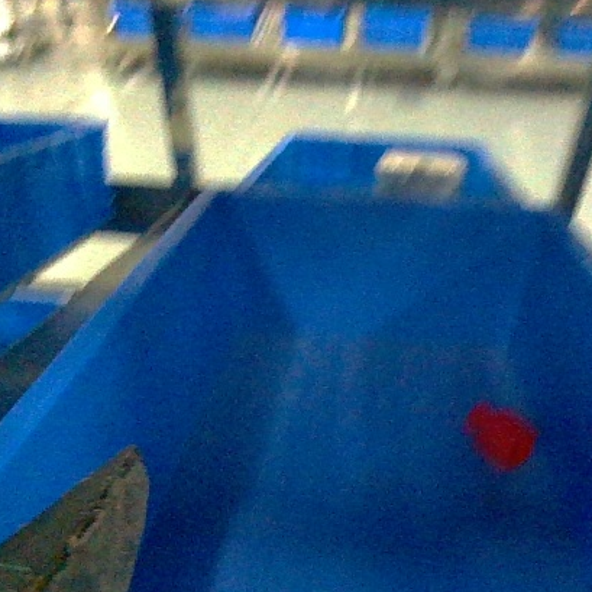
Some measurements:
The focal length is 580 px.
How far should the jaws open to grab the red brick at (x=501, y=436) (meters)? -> 0.066 meters
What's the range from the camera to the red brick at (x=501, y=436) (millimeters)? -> 492 millimeters
